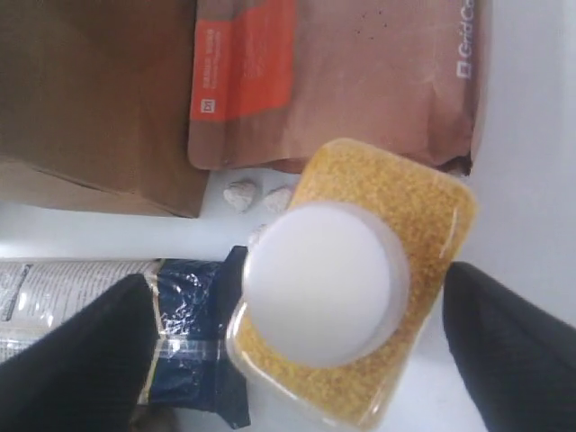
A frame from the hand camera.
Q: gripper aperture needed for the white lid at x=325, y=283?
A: 1.6 in
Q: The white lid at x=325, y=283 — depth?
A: 4.1 in
